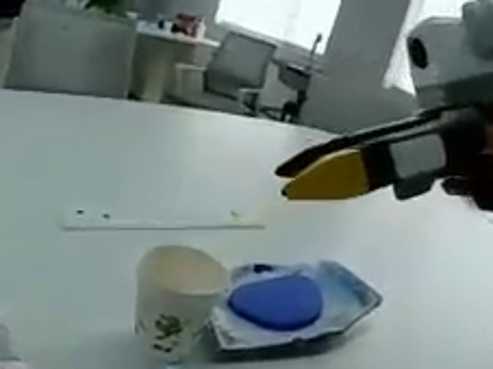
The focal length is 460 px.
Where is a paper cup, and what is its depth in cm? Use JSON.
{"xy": [170, 304], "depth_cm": 33.7}
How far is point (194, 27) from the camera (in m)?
3.570
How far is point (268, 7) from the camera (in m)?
3.788
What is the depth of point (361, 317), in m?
0.472
